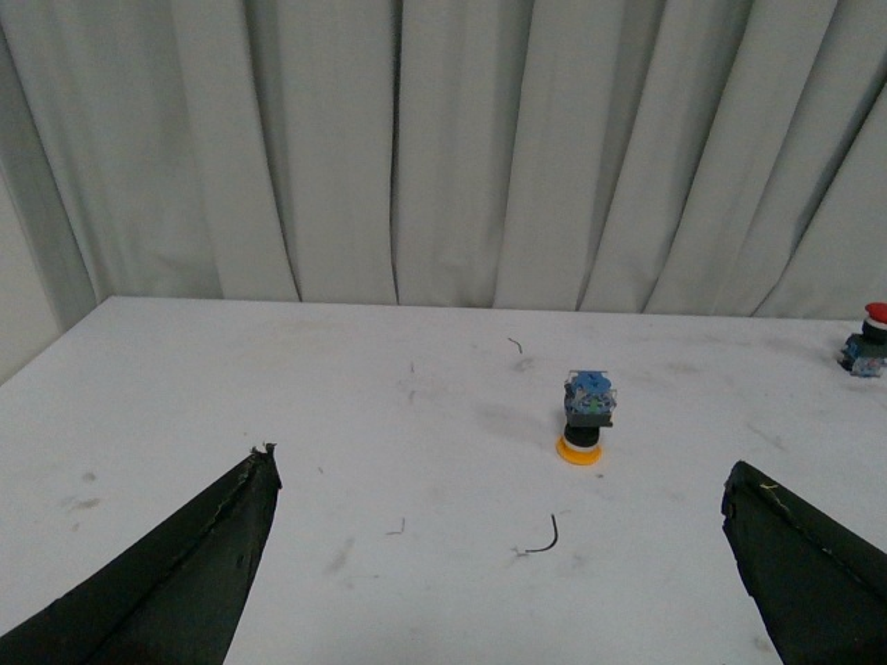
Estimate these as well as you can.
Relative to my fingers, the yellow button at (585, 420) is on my right.
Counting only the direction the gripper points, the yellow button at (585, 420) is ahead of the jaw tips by 0.275m.
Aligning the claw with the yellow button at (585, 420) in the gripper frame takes 0.105m right and 0.208m down.
